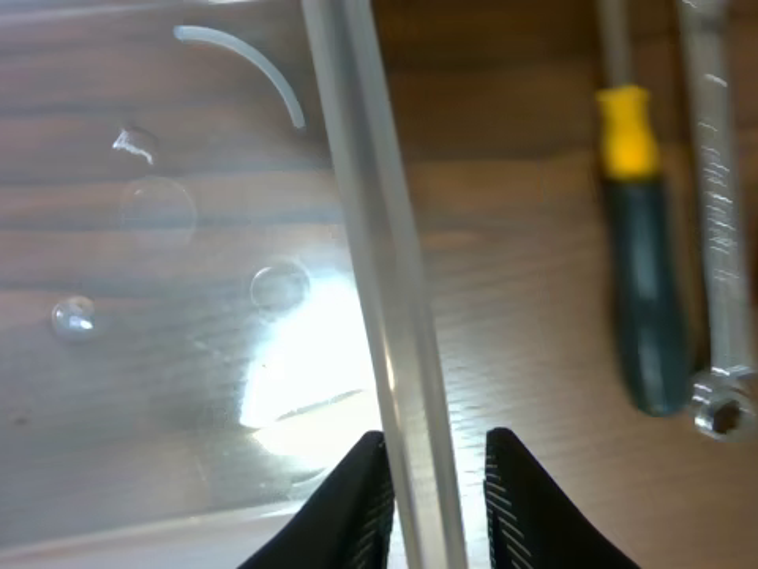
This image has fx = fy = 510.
Prompt: Say the move that gets the fingers lined up with the yellow-and-black screwdriver near [648, 302]. I need it in cm. Use a full sentence.
Response: To point right at the yellow-and-black screwdriver near [648, 302], I need to shift 6.3 cm to the right and 0.4 cm up.

Prompt: If the jaws kept going straight ahead, would they pass within 5 cm of the chrome wrench near [725, 410]? Write 1 for yes and 0 for no.
Response: 0

Prompt: What is the depth value of the chrome wrench near [725, 410] in cm? Use a full sentence.
Response: The z-distance from the camera to the chrome wrench near [725, 410] is 17.8 cm.

